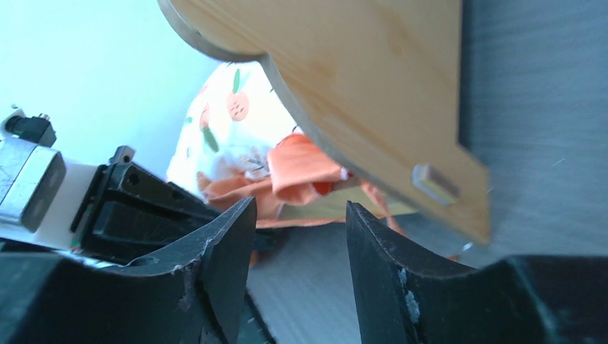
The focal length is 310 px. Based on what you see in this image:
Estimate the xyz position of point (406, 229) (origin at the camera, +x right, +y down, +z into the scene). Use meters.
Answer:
(0.091, 0.051, 0.280)

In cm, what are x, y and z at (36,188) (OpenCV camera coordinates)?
(-14.4, 0.8, 16.4)

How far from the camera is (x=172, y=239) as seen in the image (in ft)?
0.74

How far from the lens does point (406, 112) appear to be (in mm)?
196

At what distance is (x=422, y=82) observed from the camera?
8.55 inches

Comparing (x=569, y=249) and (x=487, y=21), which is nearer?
(x=569, y=249)

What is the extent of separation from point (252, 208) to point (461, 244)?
0.577 feet

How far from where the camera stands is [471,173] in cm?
22.8

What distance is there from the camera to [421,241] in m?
0.26

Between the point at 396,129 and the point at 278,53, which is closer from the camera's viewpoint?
the point at 278,53

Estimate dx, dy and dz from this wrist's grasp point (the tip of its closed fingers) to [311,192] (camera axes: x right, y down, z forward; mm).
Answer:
(7, -4, 56)

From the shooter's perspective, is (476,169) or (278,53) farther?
(476,169)

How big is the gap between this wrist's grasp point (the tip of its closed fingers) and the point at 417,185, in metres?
0.08

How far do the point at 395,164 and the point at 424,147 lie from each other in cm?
3.5

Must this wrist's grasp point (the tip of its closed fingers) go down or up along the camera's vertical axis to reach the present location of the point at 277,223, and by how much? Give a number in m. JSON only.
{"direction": "down", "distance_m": 0.028}

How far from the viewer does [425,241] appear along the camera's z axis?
0.26m

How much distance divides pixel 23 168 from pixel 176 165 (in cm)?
31.1

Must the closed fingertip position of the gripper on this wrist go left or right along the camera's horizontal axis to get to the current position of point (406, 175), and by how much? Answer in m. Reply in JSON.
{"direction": "right", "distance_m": 0.061}

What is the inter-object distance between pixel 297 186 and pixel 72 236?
5.93 inches

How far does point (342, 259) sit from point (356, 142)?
200mm

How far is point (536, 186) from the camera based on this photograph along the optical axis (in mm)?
211

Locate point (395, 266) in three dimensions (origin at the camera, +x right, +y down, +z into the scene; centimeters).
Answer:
(2.1, 2.2, 7.1)

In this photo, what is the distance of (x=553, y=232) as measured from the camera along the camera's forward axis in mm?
192

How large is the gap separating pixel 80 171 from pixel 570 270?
24.9 cm

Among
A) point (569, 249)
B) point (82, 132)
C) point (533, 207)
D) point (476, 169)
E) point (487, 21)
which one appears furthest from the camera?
point (82, 132)

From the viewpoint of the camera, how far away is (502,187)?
0.751ft

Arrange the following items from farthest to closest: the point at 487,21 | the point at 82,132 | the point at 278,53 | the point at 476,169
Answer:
the point at 82,132, the point at 487,21, the point at 476,169, the point at 278,53
